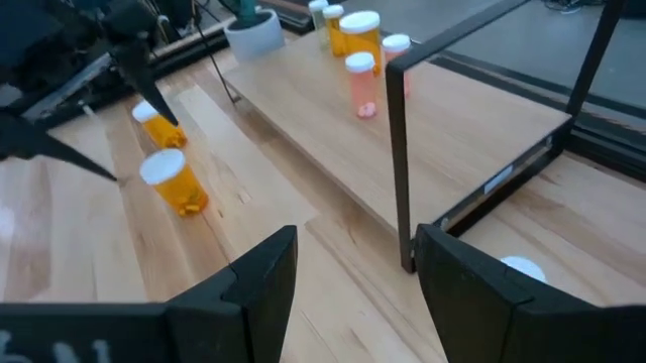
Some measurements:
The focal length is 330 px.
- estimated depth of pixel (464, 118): 31.5 cm
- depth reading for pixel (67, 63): 27.5 cm
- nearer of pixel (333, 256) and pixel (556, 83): pixel (333, 256)
